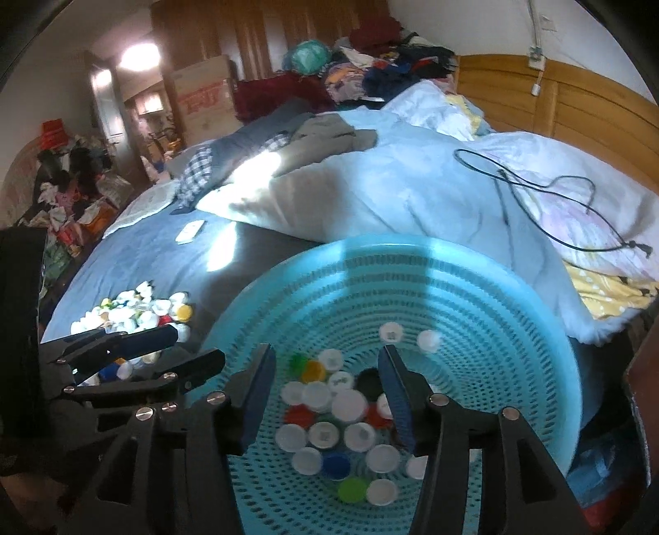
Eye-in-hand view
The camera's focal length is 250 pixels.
* **camera-to-round turquoise perforated basket at 412,247 distance (metres):** 0.293
* **the surface at 119,176 distance to camera (metres):** 1.445
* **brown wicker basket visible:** No
